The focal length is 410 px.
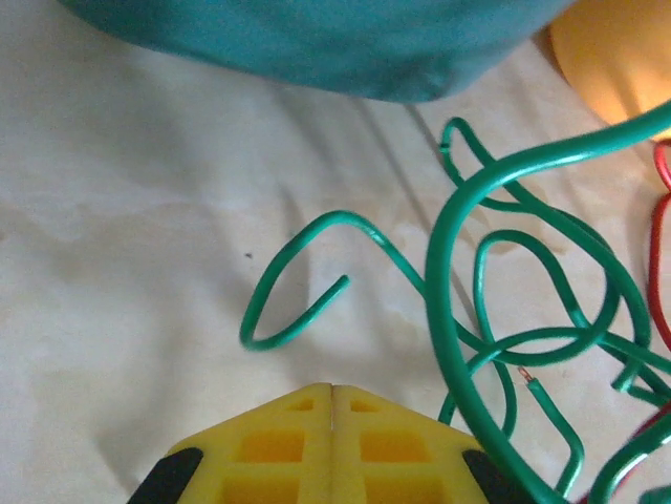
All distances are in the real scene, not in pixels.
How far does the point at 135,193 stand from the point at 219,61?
1.76 inches

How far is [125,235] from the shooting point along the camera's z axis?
102 millimetres

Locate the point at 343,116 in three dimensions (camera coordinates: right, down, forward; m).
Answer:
(0.005, -0.043, 0.128)

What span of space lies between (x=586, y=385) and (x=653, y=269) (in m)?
0.06

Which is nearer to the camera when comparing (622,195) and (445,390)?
(445,390)

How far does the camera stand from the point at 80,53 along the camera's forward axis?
0.357ft

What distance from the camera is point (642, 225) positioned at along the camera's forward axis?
0.512ft

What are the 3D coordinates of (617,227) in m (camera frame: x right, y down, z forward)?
(0.108, -0.011, 0.152)

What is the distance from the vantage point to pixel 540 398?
124mm

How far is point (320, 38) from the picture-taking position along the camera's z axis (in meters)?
0.10

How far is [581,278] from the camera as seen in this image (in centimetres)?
14.2

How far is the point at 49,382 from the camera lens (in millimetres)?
91

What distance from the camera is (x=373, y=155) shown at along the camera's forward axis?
0.13 m

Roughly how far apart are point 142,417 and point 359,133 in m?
0.10

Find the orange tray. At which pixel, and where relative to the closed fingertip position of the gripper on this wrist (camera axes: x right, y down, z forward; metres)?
(618,51), offset (0.092, -0.099, 0.037)

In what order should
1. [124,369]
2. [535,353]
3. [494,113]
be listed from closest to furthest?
[124,369] → [535,353] → [494,113]

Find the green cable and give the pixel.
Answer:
(460,263)

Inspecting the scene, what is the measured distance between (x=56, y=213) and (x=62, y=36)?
4.9 cm

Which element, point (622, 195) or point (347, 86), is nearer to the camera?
point (347, 86)
